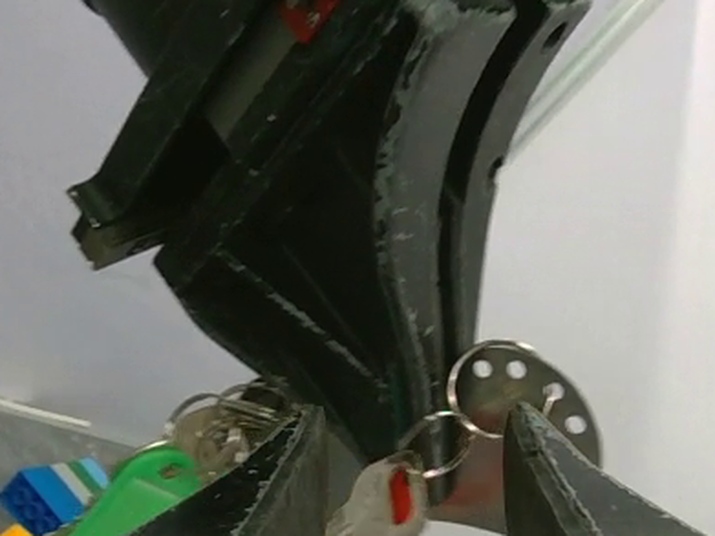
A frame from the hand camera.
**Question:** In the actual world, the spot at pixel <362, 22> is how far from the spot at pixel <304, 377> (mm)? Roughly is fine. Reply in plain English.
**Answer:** The straight-line distance between the spot at pixel <362, 22> and the spot at pixel <304, 377> is 89 mm.

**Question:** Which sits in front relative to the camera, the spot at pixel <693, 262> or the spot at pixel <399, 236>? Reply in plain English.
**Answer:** When the spot at pixel <693, 262> and the spot at pixel <399, 236> are compared by distance to the camera, the closer is the spot at pixel <399, 236>.

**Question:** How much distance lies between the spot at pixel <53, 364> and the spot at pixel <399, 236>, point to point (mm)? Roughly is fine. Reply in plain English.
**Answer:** The 3D distance between the spot at pixel <53, 364> and the spot at pixel <399, 236> comes to 798 mm.

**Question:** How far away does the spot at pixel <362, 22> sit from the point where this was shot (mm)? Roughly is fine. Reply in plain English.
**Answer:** The estimated depth of the spot at pixel <362, 22> from the camera is 125 mm.

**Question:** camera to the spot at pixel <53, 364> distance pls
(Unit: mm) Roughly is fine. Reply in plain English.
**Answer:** The estimated depth of the spot at pixel <53, 364> from the camera is 868 mm.

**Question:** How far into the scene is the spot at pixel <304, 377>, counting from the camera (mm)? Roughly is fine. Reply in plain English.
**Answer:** Measured from the camera, the spot at pixel <304, 377> is 186 mm away.

